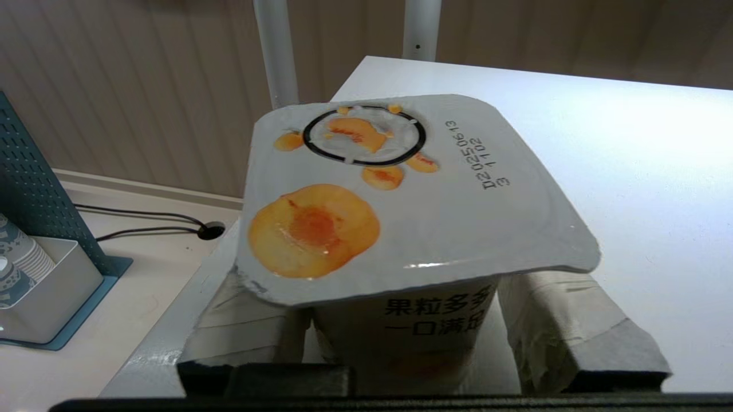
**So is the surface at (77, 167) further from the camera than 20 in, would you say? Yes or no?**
yes

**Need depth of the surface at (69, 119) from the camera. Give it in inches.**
31.2

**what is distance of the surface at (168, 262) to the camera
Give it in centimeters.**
74.3

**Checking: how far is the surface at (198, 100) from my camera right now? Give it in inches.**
27.2

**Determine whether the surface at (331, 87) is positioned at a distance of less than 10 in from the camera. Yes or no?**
no

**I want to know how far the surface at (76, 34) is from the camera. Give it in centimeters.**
64.9

